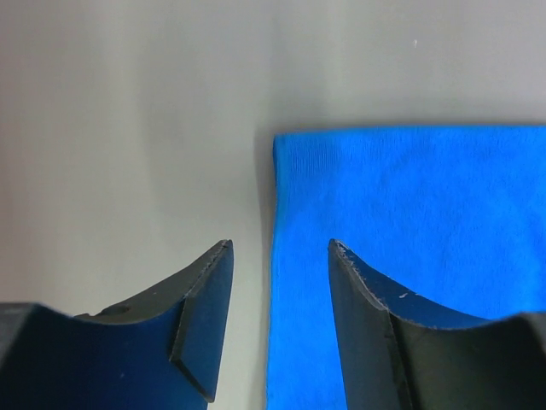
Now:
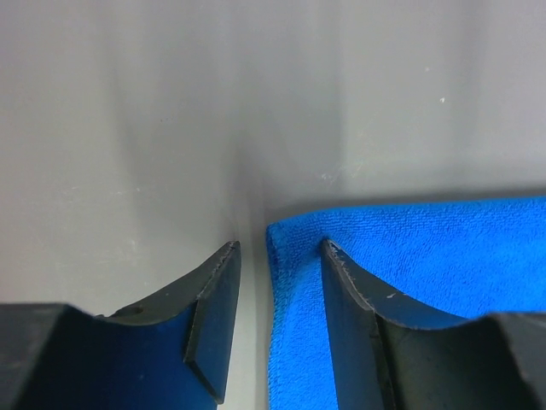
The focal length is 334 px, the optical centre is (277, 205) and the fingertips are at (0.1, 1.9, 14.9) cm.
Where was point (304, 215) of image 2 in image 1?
[305, 134]
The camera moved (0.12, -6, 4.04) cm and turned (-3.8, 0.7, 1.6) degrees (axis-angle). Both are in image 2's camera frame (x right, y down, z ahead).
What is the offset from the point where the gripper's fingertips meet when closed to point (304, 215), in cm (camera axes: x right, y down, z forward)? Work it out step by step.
Match in image 1: (305, 134)
Lens distortion: small
Corrected for the turn = (305, 134) rotated by (3.8, -0.7, -1.6) degrees = (299, 110)
Shift in y = 110 - 215 = -105 px
Pixels from centre = 110 - 205 = -95 px
Depth = (focal length · move down - pixels from centre · move ahead) / shift = (334 · (-6) - (-95) · 4.04) / (-105) = (-2004 - (-383.8)) / (-105) = -1620.2 / (-105) = 15.4 cm
Right of the camera = (x - centre x) · depth / focal length = (304 - 277) · 15.4 / 334 = 1.2 cm
Down from the camera = (y - centre y) · depth / focal length = (215 - 205) · 15.4 / 334 = 0.5 cm
From the fingertips = (right, down, depth) - fingertips = (1.2, 0.5, 15.4) - (0.1, 1.9, 14.9) = (1.1, -1.4, 0.5) cm
Between the fingers? maybe
